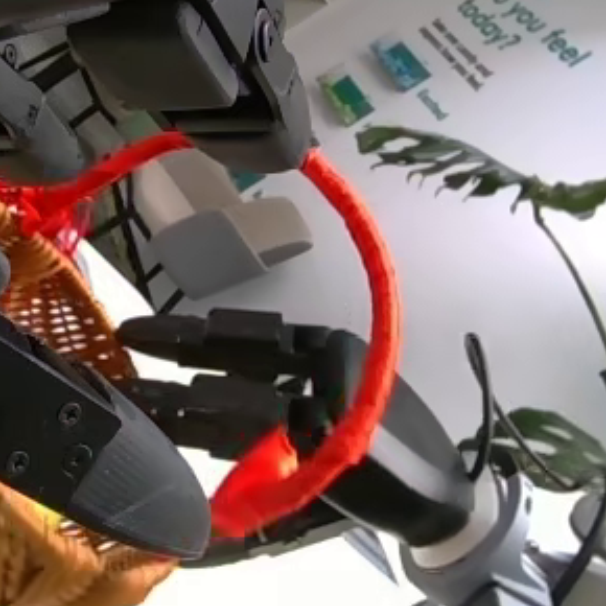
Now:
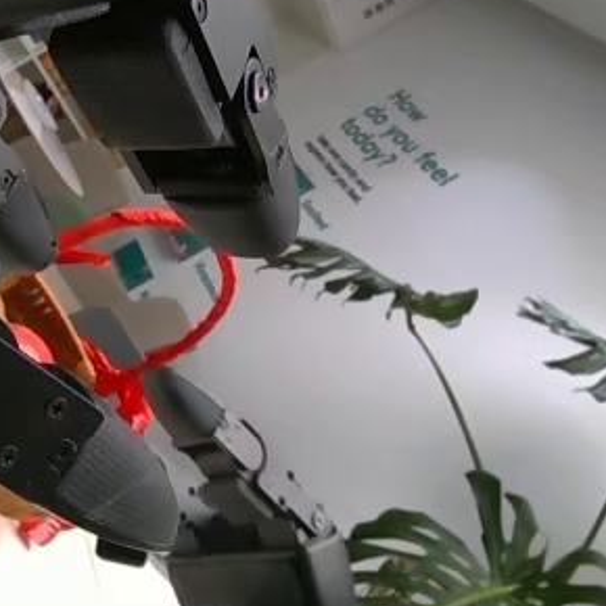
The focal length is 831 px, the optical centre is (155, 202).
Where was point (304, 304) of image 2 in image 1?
[422, 201]
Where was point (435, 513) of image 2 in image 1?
[567, 412]
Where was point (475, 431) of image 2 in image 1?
out of view
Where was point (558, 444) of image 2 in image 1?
out of view
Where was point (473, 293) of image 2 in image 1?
out of view
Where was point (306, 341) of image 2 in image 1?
[426, 236]
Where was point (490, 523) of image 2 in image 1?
out of view
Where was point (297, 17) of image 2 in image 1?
out of view
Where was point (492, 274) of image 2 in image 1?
out of view
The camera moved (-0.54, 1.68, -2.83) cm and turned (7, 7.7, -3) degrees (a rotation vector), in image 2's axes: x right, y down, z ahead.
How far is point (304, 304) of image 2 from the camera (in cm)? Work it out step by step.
In image 1: (422, 201)
Lens distortion: small
Corrected for the turn = (422, 201) rotated by (-7, -7.7, 3) degrees = (302, 312)
Parallax in y = 312 - 304 = 8 px, too small to triangulate
Depth by eye ≈ 336.0 cm
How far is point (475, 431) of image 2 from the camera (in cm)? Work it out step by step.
In image 1: out of view, so can't triangulate
Depth by eye ≈ 273.6 cm
